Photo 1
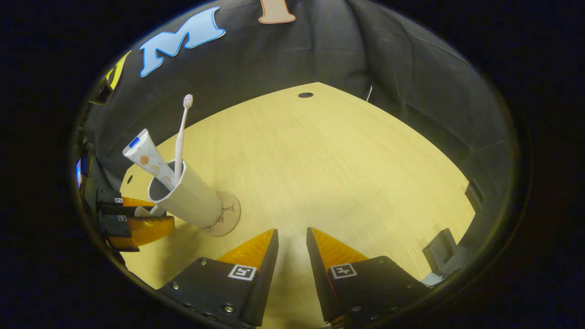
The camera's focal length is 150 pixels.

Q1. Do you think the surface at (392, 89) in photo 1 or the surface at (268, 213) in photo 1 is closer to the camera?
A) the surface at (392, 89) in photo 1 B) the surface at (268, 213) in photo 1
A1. B

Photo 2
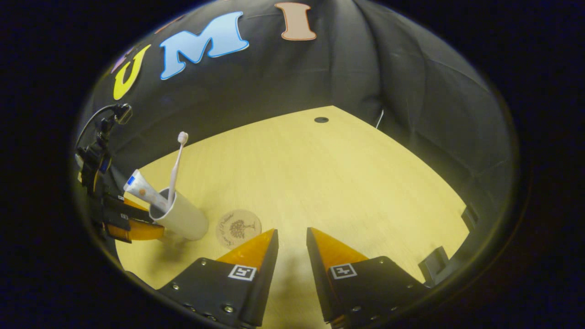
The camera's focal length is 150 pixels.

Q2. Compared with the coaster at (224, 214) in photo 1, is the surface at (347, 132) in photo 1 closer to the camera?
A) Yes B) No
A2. B

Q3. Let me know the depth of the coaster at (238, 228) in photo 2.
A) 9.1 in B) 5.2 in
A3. A

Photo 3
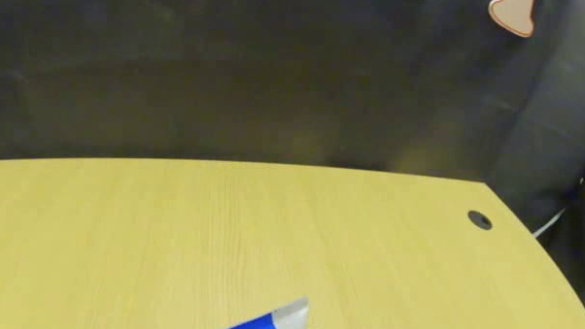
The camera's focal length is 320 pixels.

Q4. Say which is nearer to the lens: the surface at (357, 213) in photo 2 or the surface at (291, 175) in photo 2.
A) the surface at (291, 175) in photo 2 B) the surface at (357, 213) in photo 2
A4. B

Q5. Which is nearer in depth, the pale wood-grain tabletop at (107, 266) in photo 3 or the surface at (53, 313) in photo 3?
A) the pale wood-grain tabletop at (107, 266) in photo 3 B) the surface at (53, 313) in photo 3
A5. B

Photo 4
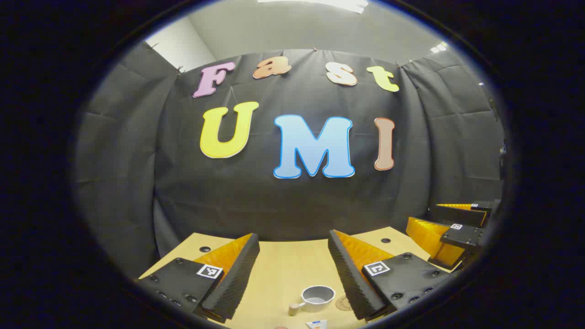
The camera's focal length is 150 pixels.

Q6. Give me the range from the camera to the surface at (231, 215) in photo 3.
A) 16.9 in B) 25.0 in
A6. A

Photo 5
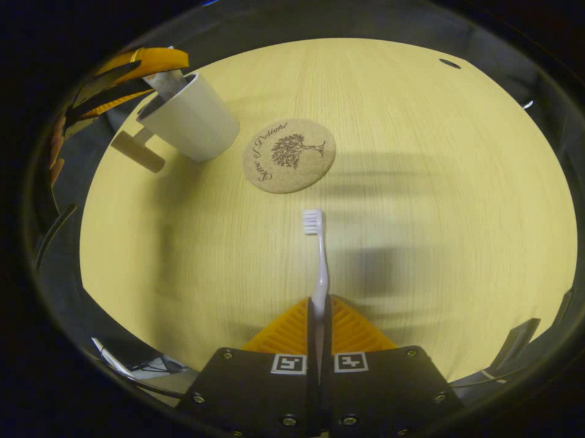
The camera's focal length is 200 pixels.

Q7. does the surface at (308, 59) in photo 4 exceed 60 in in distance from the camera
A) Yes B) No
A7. B

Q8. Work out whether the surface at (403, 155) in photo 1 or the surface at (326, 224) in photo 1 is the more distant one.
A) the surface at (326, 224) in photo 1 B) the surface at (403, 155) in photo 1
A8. B

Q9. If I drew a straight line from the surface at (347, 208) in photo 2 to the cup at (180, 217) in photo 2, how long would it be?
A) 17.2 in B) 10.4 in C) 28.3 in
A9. B

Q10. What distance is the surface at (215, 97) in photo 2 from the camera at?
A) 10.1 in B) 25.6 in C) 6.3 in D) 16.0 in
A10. D

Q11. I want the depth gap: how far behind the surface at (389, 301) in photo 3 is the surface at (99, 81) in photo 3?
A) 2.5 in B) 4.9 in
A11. B

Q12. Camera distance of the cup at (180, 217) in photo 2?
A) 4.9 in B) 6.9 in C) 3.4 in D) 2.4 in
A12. B

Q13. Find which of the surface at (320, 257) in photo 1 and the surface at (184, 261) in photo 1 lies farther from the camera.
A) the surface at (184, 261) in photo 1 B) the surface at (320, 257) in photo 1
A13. A

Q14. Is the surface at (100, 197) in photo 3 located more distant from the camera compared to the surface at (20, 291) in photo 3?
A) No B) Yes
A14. B

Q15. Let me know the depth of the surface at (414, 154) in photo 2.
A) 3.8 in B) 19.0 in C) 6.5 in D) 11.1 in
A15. D

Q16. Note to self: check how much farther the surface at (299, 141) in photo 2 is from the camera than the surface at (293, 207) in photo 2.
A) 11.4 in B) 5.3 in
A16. B

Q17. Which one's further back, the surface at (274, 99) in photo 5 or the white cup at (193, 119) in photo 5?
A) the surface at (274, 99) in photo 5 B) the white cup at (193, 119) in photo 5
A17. A

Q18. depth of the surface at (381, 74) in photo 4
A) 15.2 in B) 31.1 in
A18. B

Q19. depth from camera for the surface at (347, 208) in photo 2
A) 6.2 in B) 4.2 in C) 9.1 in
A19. C

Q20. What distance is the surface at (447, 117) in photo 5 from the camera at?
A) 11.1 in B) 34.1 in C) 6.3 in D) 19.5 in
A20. C

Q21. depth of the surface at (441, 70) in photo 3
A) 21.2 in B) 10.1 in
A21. A

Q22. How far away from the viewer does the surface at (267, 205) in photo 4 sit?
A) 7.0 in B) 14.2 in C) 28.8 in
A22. C

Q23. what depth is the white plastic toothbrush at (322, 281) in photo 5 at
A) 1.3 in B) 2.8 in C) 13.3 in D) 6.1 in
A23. D

